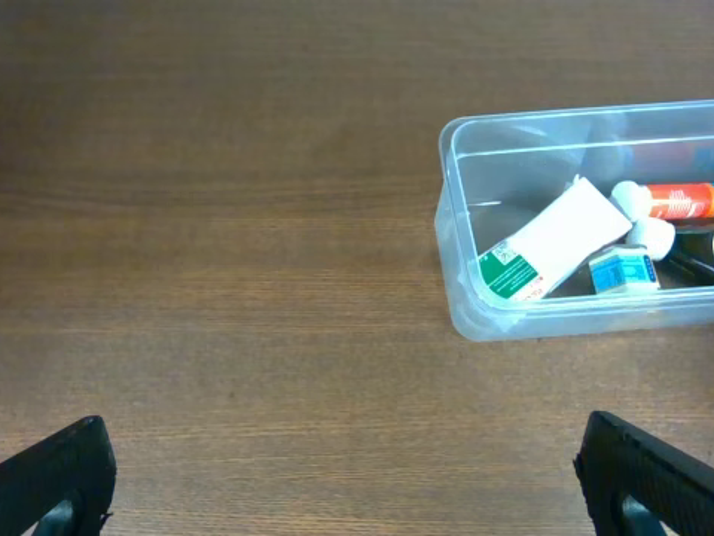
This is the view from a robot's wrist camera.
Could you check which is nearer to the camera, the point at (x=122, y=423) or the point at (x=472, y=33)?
the point at (x=122, y=423)
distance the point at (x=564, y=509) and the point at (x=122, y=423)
approx. 11.7 inches
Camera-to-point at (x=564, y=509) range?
approx. 12.2 inches
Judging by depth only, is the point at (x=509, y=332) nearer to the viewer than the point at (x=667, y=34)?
yep
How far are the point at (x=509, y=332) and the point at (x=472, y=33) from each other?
approx. 12.3 inches
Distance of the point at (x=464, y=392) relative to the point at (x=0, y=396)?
approx. 12.6 inches
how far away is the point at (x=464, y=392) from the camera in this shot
approx. 13.3 inches
